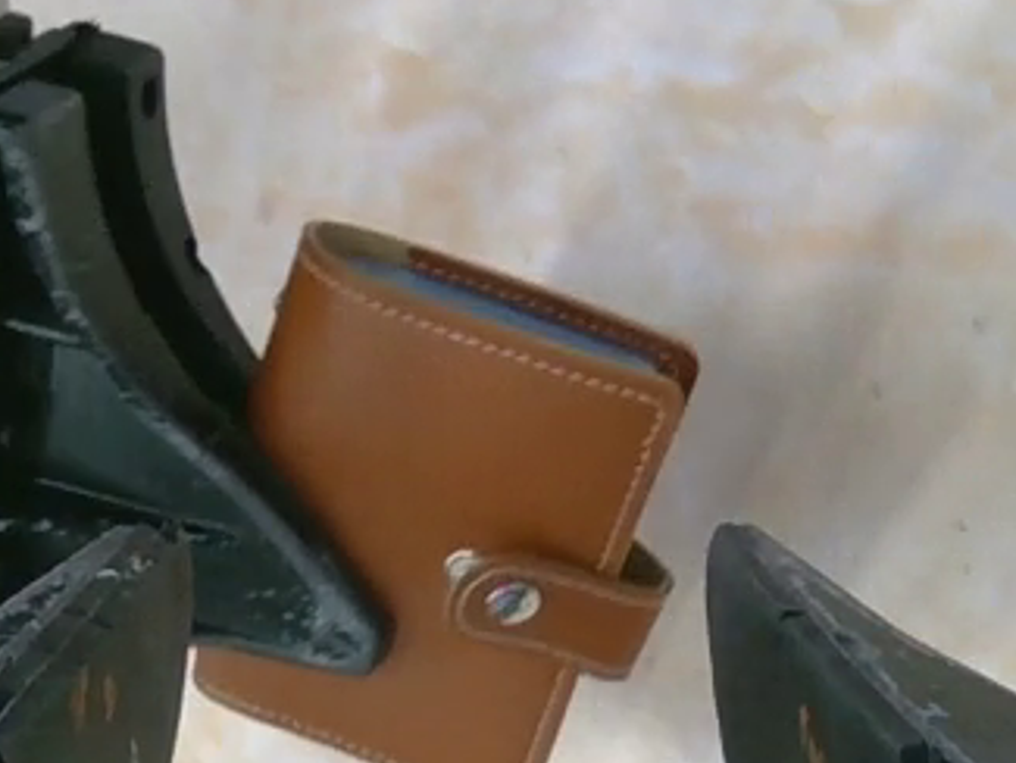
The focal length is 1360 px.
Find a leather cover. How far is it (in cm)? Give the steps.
Location: (467, 404)
Opposite edges: (285, 474), (662, 599)
Span in the image = √((662 - 285)² + (599 - 474)²) = 397 px
Physical span ≈ 7.3 cm
Distance = focal length · physical span / span in the image = 1360 · 7.3 / 397 = 25.0 cm
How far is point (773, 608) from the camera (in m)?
0.121
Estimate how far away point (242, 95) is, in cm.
47.7
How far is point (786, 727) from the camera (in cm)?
11.6
